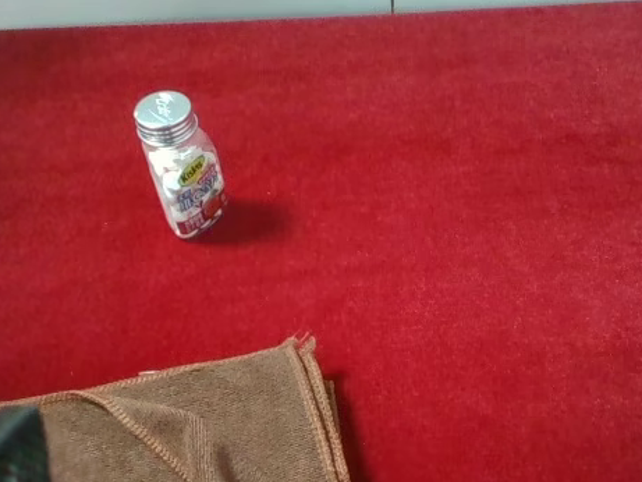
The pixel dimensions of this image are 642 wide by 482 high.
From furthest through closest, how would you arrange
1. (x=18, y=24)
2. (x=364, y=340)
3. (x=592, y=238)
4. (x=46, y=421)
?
(x=18, y=24) > (x=592, y=238) > (x=364, y=340) > (x=46, y=421)

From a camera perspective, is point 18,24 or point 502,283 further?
point 18,24

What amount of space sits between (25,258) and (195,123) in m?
0.139

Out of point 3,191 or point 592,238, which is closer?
point 592,238

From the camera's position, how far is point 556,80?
0.591 metres

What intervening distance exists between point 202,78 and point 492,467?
1.186ft

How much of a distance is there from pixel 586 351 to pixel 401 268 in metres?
0.113

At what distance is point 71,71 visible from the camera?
64.4 centimetres

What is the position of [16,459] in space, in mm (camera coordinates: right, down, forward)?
(-36, 26, 102)

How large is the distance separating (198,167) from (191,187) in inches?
0.48

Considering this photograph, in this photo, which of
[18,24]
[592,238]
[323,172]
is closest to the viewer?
[592,238]

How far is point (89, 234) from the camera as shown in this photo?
52.7cm

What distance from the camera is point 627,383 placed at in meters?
0.425

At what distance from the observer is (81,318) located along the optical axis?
483 millimetres

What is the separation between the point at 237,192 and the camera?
1.774 ft

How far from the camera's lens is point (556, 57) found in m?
0.608

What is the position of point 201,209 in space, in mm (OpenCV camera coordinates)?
(-72, -19, 507)

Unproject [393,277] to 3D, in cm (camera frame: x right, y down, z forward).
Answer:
(4.2, 2.1, 48.4)

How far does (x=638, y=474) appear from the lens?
39.2cm

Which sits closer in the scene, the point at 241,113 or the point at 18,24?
the point at 241,113

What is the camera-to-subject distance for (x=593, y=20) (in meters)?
0.634

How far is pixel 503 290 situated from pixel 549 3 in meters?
0.319

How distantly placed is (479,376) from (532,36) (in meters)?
0.304
